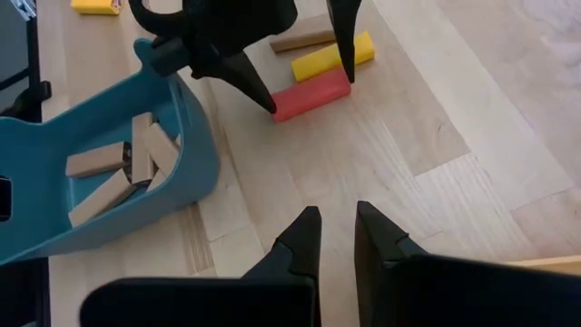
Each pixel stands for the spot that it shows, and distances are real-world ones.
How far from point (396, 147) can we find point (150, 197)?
198mm

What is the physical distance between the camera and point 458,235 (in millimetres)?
216

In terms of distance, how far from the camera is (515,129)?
0.226m

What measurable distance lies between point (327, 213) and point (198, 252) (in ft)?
0.403

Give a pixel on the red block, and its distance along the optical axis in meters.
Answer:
(310, 94), 0.267 meters

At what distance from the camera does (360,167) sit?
0.818 feet

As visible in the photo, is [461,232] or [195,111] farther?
[195,111]

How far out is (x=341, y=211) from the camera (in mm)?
244

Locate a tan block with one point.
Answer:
(304, 40)

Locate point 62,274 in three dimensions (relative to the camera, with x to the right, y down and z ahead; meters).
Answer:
(-0.236, 0.113, 0.299)

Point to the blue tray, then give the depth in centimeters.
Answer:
(54, 226), 30.0 centimeters

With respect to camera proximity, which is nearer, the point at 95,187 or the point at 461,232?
the point at 461,232

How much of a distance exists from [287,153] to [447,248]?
15.0 cm

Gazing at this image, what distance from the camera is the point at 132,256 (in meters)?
0.283

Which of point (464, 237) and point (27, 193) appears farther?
point (27, 193)

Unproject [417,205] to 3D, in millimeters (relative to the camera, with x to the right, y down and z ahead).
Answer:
(98, 32, 230)

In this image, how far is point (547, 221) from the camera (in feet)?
0.670

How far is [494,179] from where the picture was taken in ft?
0.723

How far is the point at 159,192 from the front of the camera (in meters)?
0.211

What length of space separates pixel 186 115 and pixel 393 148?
0.169 meters
